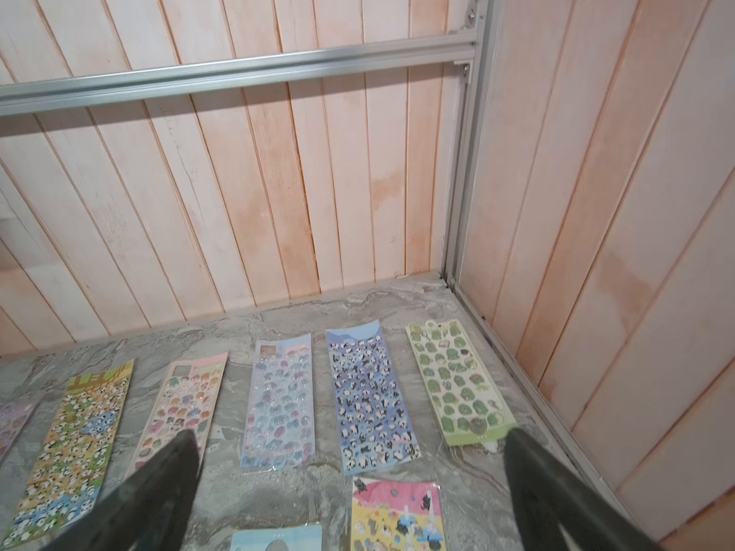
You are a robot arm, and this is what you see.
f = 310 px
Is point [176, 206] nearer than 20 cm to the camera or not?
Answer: no
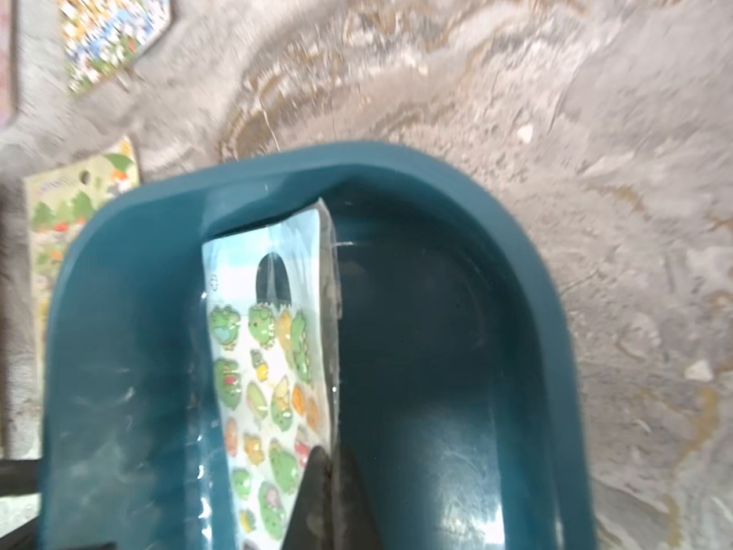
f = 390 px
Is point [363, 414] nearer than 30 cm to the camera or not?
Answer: yes
